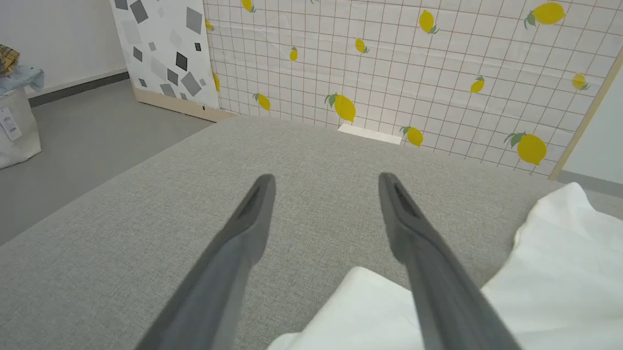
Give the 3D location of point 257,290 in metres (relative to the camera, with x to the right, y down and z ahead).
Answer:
(-0.042, 0.088, 0.211)

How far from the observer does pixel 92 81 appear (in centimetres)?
152.4

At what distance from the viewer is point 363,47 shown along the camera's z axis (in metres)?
0.831

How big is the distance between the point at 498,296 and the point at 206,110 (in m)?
1.265

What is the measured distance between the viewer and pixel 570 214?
29.5 cm

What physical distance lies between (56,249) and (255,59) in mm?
905

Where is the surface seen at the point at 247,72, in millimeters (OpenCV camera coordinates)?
(-252, -402, 1046)

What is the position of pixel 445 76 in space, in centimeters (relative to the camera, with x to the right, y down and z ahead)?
(39.9, -29.4, 78.4)

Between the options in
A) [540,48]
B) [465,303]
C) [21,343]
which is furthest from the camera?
[540,48]

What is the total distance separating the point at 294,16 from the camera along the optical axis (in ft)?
2.838

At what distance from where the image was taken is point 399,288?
211 mm

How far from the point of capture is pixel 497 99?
29.92 inches

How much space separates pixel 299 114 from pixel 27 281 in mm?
911

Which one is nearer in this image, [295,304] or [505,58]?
[295,304]

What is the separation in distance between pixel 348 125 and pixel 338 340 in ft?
2.825

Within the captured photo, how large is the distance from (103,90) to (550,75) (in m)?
2.067

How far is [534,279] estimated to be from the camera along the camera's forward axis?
221 mm

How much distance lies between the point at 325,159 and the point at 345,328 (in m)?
0.223

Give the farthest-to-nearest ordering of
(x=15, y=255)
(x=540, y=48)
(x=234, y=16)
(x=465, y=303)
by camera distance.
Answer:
(x=234, y=16) → (x=540, y=48) → (x=15, y=255) → (x=465, y=303)

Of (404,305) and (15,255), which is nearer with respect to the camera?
(404,305)

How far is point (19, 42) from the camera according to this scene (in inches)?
46.17

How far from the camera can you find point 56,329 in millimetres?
191

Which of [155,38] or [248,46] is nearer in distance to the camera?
[248,46]
